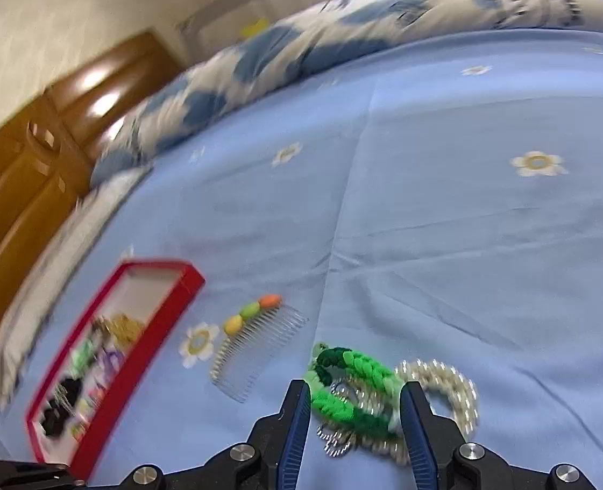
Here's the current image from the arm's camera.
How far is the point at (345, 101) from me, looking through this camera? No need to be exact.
21 in
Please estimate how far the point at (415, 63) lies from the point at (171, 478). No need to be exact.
28 in
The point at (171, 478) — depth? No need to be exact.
3 in
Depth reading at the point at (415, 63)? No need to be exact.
23 in
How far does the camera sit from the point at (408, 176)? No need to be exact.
12 in
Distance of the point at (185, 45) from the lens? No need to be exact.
61 in
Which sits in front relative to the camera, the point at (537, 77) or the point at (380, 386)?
the point at (380, 386)
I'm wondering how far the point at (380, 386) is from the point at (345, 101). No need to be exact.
20 in
